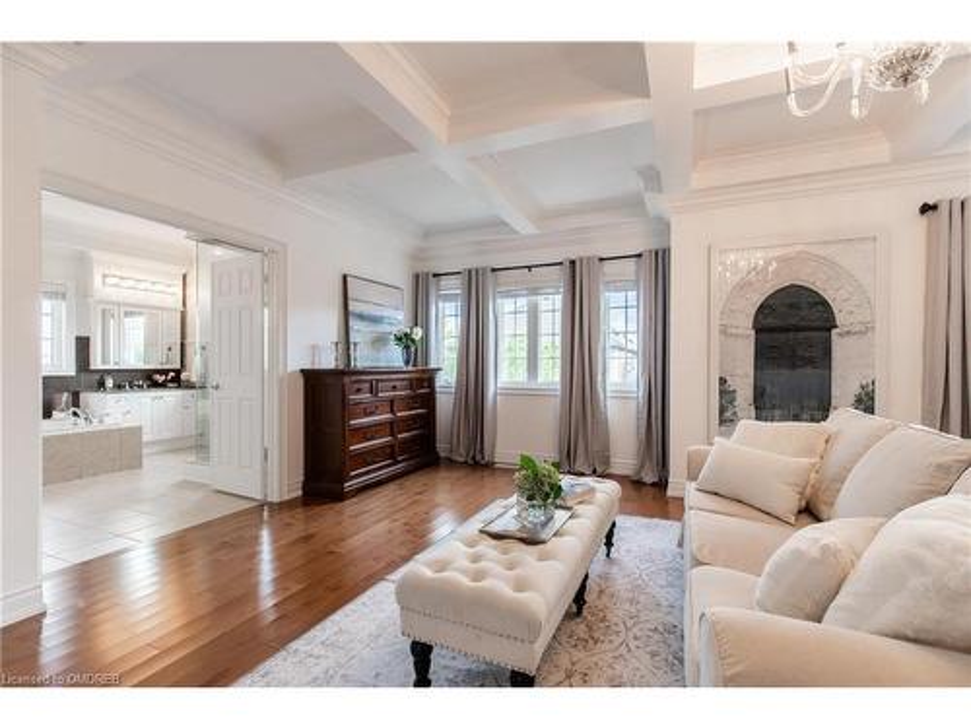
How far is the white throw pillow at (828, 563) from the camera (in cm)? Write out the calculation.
Endpoints: (756, 608), (885, 520)
True span ~ 38.3 cm
Span in pixels = sqrt((885 - 756)**2 + (608 - 520)**2) = 156 px
Focal length ~ 470 px
Depth = focal length * true span / span in pixels = 470 * 38.3 / 156 = 115.4 cm
